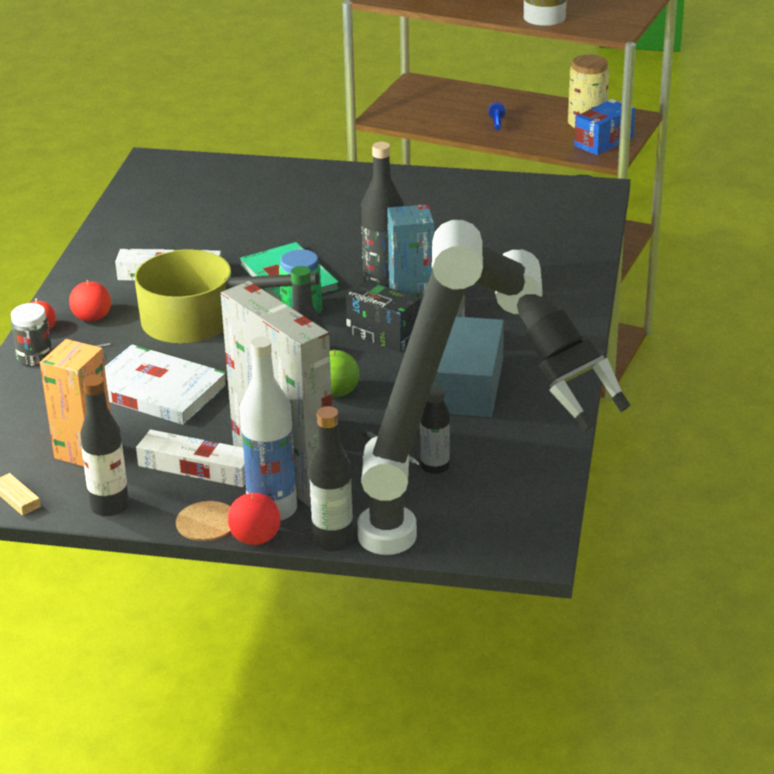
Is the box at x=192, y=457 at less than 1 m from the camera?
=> nope
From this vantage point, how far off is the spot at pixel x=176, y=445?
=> 2.81 m
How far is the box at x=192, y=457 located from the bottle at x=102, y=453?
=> 0.17 m
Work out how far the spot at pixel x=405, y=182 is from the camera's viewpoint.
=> 3.63 m
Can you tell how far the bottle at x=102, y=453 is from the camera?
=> 2.66 m
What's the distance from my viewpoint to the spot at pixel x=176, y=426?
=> 2.92 m
